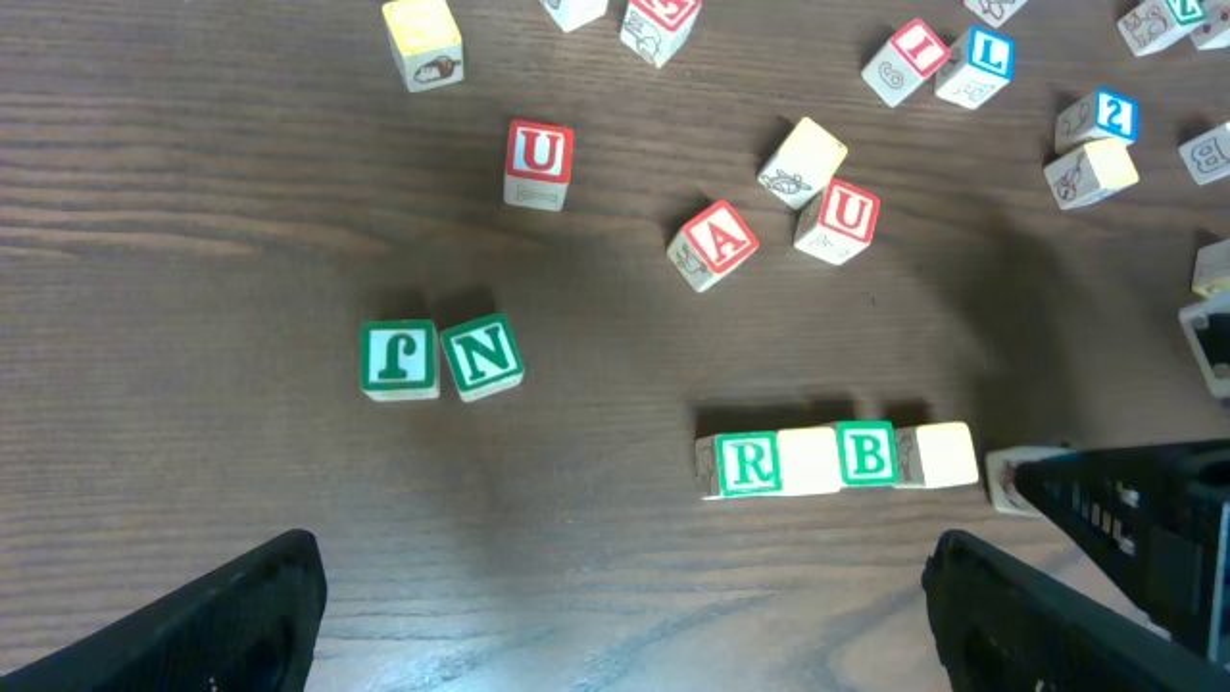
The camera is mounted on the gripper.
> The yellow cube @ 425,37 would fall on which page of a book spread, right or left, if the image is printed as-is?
left
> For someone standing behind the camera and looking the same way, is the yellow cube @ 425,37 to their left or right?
left
